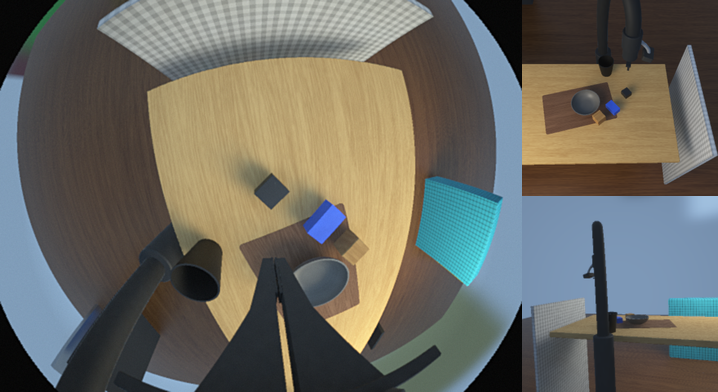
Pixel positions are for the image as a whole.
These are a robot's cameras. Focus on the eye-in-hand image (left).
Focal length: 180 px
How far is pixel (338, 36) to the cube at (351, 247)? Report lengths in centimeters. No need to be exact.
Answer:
approximately 44 centimeters
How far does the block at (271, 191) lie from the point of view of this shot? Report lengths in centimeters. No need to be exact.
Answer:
approximately 26 centimeters
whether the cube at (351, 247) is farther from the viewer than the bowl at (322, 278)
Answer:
no
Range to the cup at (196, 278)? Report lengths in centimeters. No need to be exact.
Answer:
approximately 28 centimeters
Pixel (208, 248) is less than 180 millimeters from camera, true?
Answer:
no
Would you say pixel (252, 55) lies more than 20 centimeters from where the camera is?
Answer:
yes
